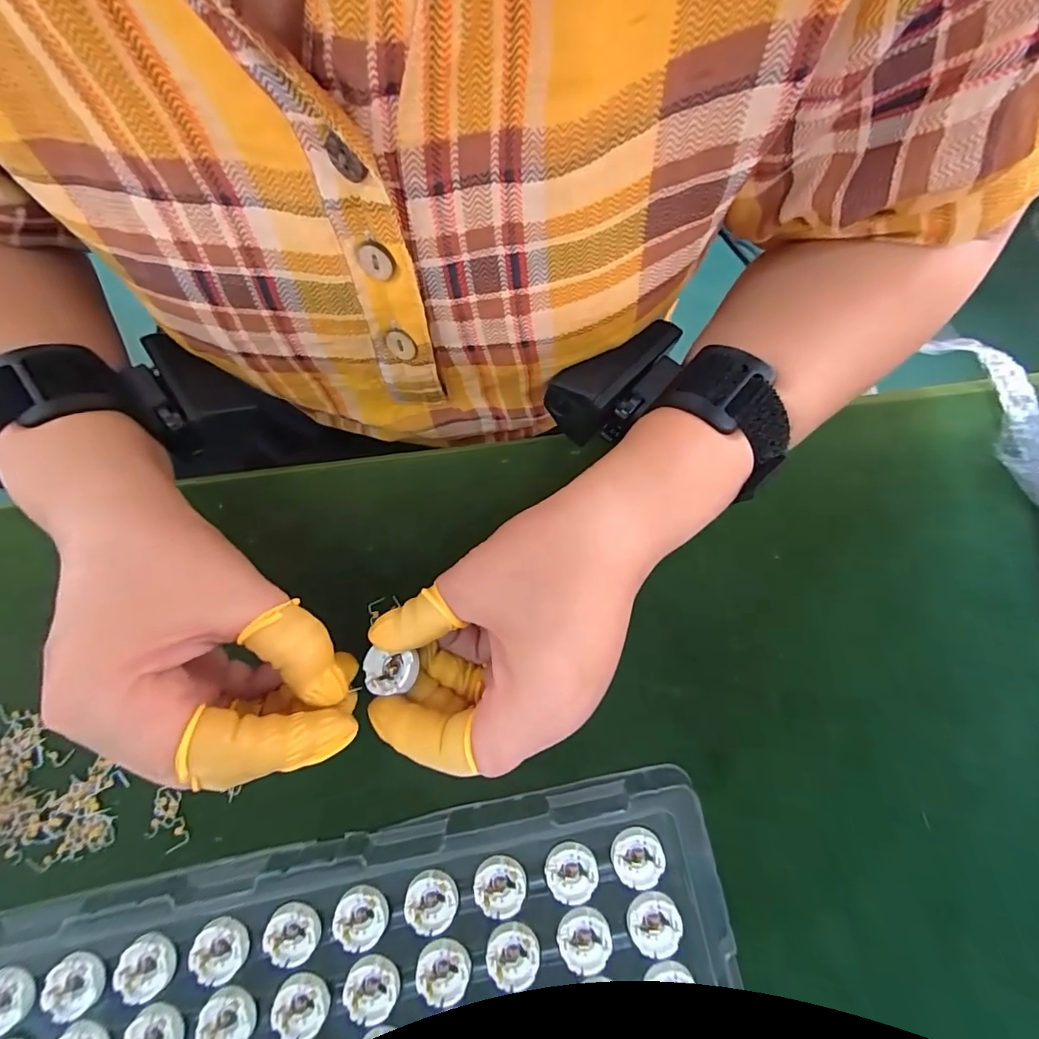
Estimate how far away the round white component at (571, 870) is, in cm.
21.9
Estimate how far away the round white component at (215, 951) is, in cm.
21.4
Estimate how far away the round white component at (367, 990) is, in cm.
21.1
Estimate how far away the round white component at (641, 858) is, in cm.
21.7
